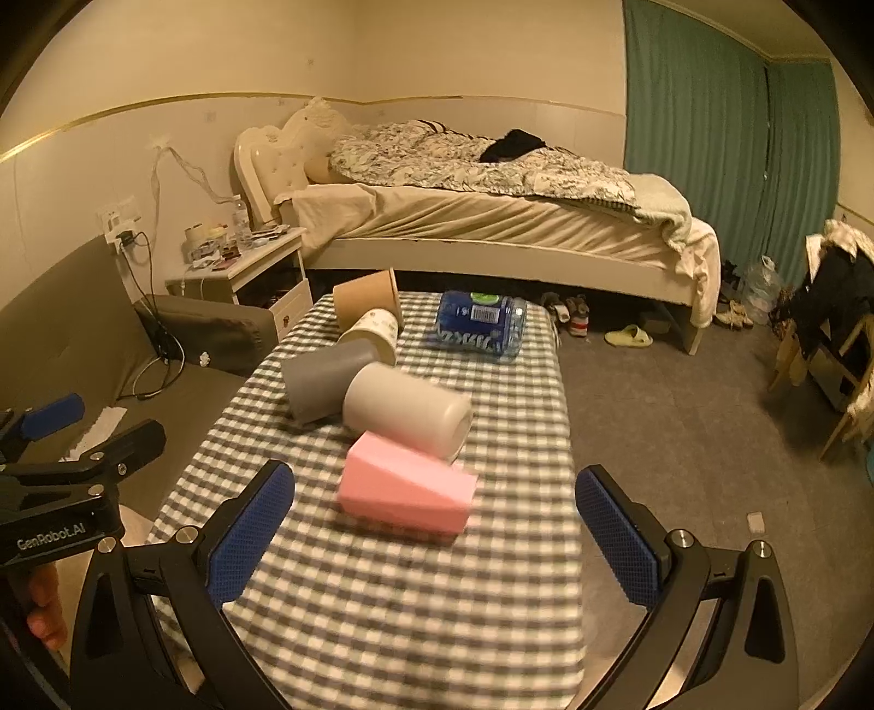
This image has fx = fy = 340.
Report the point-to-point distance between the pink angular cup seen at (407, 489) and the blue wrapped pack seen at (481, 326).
Just about 24.4cm.
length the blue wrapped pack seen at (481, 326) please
It's 11.1cm long.
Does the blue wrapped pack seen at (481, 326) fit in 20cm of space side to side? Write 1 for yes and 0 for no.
1
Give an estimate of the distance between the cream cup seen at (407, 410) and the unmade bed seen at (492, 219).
Close to 109.6cm.
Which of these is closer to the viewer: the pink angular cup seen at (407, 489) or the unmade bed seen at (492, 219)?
the pink angular cup
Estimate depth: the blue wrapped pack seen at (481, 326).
Somewhere near 41.5cm.
